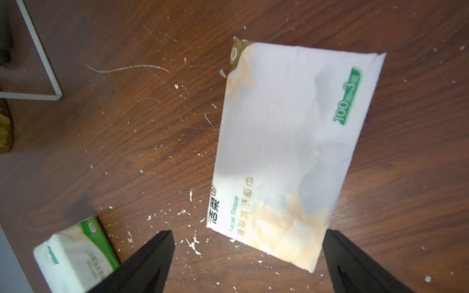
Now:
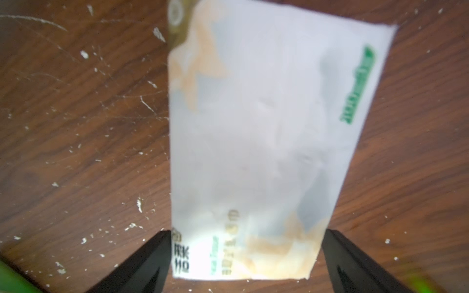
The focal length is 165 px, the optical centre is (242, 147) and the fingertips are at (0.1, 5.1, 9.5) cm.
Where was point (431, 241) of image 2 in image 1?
out of view
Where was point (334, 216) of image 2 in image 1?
[359, 235]
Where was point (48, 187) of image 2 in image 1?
[137, 173]
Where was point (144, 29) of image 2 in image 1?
[214, 70]
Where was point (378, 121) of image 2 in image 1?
[404, 143]
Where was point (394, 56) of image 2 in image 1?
[416, 86]
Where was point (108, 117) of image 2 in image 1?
[182, 127]
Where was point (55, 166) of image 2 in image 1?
[144, 158]
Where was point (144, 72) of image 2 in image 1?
[210, 98]
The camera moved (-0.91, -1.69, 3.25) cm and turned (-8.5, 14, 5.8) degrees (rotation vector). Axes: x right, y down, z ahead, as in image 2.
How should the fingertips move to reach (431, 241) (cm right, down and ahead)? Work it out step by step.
Same point in image 1: out of view, so can't triangulate
Estimated depth ≈ 14.8 cm
Right of the camera ≈ 17.1 cm
Down from the camera ≈ 8.0 cm
Offset = (right, down, depth) − fingertips = (17.1, 8.0, 14.8) − (0.1, 5.1, 9.5) = (17.0, 2.9, 5.3) cm
Between the fingers? no
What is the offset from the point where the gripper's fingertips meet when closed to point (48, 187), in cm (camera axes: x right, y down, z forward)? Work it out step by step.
Same point in image 1: (137, 173)
Lens distortion: small
Corrected for the turn = (137, 173) rotated by (8.5, -14, -5.8) degrees = (74, 166)
Parallax in x = 74 − 48 = 26 px
Pixels from centre = 74 − 242 = -168 px
Depth = (focal length × move right − pixels from centre × move ahead) / parallax = (165 × (-0.91) − (-168) × 3.25) / 26 = (-150.15 − (-546)) / 26 = 395.85 / 26 = 15.2 cm
Right of the camera ≈ -18.0 cm
Down from the camera ≈ 3.5 cm
Offset = (right, down, depth) − fingertips = (-18.0, 3.5, 15.2) − (0.1, 5.1, 9.5) = (-18.1, -1.6, 5.7) cm
Between the fingers? no
